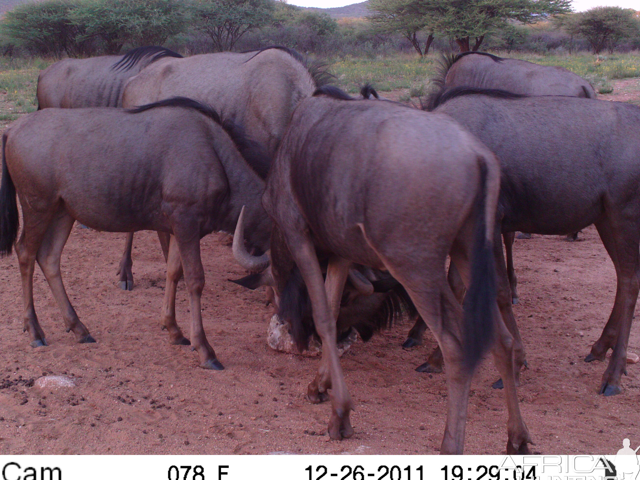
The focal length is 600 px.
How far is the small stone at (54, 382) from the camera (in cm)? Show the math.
Edges: (34, 382), (73, 381)
True size ≈ 24.6 cm
Size in pixels = sqrt((73 - 34)^2 + (382 - 381)^2) = 39 px
Depth = focal length * true size / size in pixels = 600 * 24.6 / 39 = 378.5 cm
